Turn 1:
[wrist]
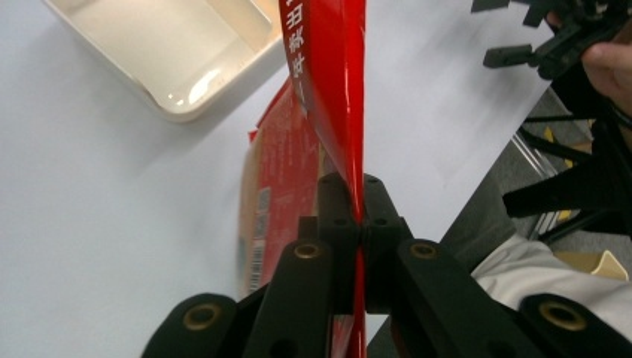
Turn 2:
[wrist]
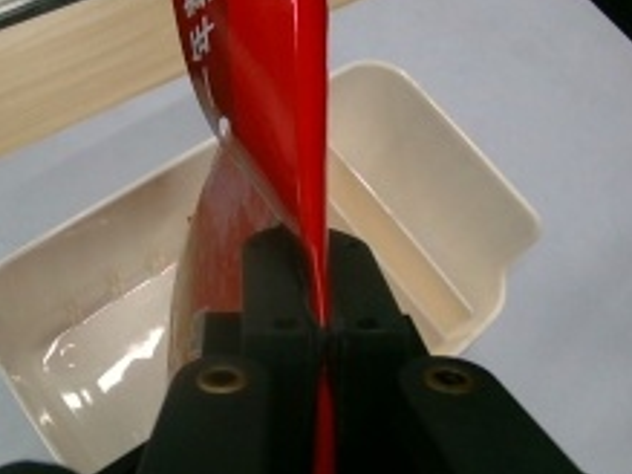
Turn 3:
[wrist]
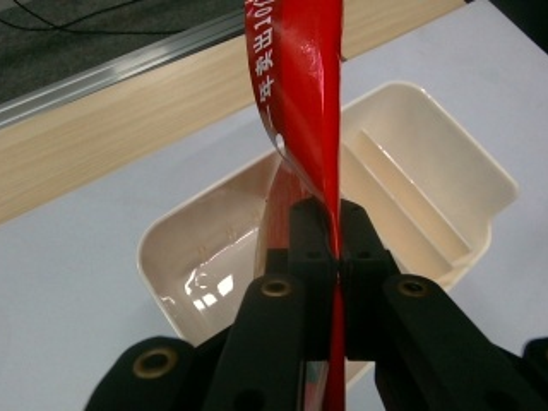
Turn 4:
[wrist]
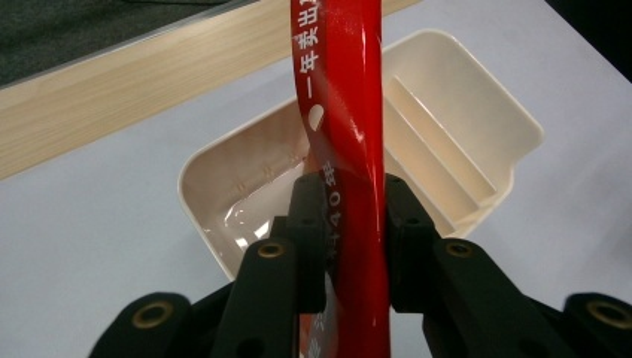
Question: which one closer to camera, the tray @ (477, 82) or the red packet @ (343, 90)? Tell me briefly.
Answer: The red packet, it seems.

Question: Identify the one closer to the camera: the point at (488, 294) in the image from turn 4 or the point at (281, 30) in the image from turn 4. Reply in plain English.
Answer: Should be the point at (488, 294) in the image from turn 4.

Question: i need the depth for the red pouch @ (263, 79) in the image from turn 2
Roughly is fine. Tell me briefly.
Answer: Roughly 0.09 m from the viewpoint.

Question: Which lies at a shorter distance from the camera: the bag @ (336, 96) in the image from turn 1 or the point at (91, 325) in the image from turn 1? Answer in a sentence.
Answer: The bag @ (336, 96) in the image from turn 1 is in front.

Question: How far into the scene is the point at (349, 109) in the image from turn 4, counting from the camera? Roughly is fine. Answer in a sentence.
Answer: The point at (349, 109) in the image from turn 4 sits about 0.09 m away.

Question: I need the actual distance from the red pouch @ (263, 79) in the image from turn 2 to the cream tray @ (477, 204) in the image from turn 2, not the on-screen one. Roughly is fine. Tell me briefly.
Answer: ~0.26 m

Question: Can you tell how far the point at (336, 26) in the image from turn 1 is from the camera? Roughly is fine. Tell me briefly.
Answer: Approximately 0.09 m.

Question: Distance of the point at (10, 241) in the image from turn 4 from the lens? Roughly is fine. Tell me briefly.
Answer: Around 0.24 m.

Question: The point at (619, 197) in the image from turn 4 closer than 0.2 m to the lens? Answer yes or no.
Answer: No.

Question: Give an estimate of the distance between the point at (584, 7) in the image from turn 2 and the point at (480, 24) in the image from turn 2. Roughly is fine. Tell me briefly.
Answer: Approximately 0.11 m.

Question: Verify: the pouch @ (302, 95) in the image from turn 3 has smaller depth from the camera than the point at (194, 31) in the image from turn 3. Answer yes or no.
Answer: Yes.

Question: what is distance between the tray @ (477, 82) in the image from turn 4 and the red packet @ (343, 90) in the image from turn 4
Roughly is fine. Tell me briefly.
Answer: roughly 0.21 m

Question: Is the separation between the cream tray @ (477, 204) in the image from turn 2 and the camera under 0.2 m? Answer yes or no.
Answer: No.

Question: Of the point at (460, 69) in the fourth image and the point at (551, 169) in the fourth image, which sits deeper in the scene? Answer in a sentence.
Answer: I'd go with the point at (551, 169) in the fourth image.

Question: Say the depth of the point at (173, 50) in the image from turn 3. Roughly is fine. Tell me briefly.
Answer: Approximately 1.18 m.

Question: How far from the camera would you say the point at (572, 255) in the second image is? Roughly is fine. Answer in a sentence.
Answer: The camera is 0.43 m from the point at (572, 255) in the second image.

